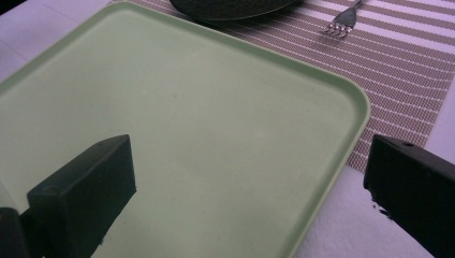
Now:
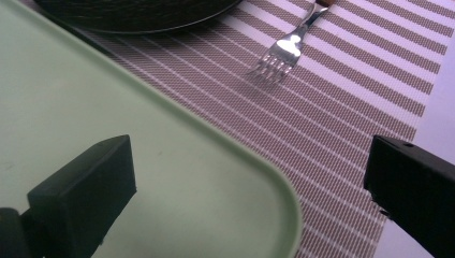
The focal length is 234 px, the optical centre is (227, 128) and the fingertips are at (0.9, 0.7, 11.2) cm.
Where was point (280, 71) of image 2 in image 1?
[344, 31]
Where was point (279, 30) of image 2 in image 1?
[337, 11]
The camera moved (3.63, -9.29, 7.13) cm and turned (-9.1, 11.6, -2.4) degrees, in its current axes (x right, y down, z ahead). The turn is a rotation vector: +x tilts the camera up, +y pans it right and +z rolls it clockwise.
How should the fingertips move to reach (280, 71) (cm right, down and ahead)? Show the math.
In image 1: (344, 31)
Lens distortion: small
Corrected for the turn = (344, 31) rotated by (9.1, -11.6, 2.4) degrees = (301, -2)
Parallax in y = -2 - 71 = -73 px
Pixels from centre = -2 - 128 = -130 px
Depth = (focal length * move down - pixels from centre * move ahead) / parallax = (234 * (-9.29) - (-130) * 7.13) / (-73) = (-2173.86 - (-926.9)) / (-73) = -1246.96 / (-73) = 17.1 cm
Right of the camera = (x - centre x) * depth / focal length = (280 - 227) * 17.1 / 234 = 3.9 cm
Down from the camera = (y - centre y) * depth / focal length = (71 - 128) * 17.1 / 234 = -4.2 cm
From the fingertips = (right, down, depth) - fingertips = (3.9, -4.2, 17.1) - (0.9, 0.7, 11.2) = (3.0, -4.9, 5.9) cm
Between the fingers? no
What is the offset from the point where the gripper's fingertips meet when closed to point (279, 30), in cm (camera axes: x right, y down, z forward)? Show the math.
In image 1: (337, 11)
Lens distortion: small
Corrected for the turn = (337, 11) rotated by (9.1, -11.6, 2.4) degrees = (296, -24)
Parallax in y = -24 - 30 = -54 px
Pixels from centre = -24 - 128 = -152 px
Depth = (focal length * move down - pixels from centre * move ahead) / parallax = (234 * (-9.29) - (-152) * 7.13) / (-54) = (-2173.86 - (-1083.76)) / (-54) = -1090.1 / (-54) = 20.2 cm
Right of the camera = (x - centre x) * depth / focal length = (279 - 227) * 20.2 / 234 = 4.5 cm
Down from the camera = (y - centre y) * depth / focal length = (30 - 128) * 20.2 / 234 = -8.5 cm
From the fingertips = (right, down, depth) - fingertips = (4.5, -8.5, 20.2) - (0.9, 0.7, 11.2) = (3.6, -9.2, 9.0) cm
Between the fingers? no
